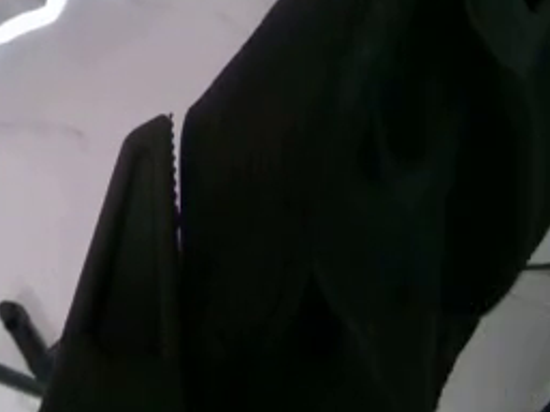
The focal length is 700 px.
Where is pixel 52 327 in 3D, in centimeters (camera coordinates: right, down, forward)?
(-36.3, 20.1, 112.0)

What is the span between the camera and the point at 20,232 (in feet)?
3.93

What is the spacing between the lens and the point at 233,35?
50.80 inches

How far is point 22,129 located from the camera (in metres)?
1.27

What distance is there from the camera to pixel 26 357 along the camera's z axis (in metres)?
1.07

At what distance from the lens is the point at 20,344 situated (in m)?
1.09

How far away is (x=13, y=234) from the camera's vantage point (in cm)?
119.7

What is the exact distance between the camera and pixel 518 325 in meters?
0.80

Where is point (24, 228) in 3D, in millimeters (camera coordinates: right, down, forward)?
(-445, 42, 1201)

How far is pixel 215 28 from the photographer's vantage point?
1.31 metres

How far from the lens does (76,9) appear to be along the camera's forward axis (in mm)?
1350
